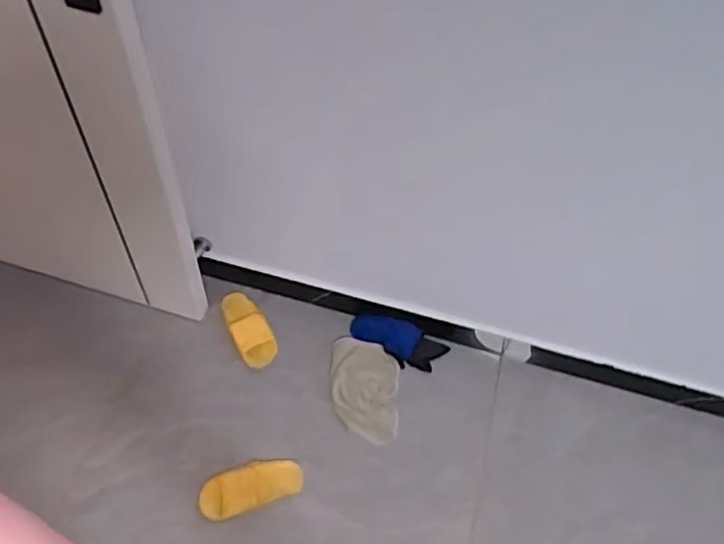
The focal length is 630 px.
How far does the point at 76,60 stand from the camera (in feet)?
2.955

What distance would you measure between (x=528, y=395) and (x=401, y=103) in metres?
0.862

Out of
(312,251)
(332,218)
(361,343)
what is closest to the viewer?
(332,218)

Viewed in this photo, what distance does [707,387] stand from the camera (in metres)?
1.338

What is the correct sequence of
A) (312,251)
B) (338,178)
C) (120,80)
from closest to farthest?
(120,80) < (338,178) < (312,251)

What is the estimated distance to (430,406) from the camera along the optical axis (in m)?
1.455

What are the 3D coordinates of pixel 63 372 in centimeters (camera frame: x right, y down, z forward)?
(-73.1, 24.4, 150.4)

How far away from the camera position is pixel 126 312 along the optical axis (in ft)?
5.053

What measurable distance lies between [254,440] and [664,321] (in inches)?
34.23

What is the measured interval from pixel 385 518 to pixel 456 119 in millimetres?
861

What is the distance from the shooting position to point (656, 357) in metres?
1.312

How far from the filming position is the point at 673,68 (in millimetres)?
746

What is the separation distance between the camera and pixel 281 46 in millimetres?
778

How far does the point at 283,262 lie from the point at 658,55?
0.900 meters

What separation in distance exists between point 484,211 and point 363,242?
0.282m

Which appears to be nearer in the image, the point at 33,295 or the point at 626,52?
the point at 626,52

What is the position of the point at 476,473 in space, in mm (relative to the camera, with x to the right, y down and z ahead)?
(254, 449, 1405)

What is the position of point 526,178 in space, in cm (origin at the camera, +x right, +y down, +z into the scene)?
(24.4, -13.9, 94.2)

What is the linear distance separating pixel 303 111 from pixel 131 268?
734mm

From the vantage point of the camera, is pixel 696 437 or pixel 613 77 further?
pixel 696 437

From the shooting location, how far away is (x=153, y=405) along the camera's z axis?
1.431m

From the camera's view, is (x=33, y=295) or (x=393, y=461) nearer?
(x=393, y=461)

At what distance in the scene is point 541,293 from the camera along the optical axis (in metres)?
1.243
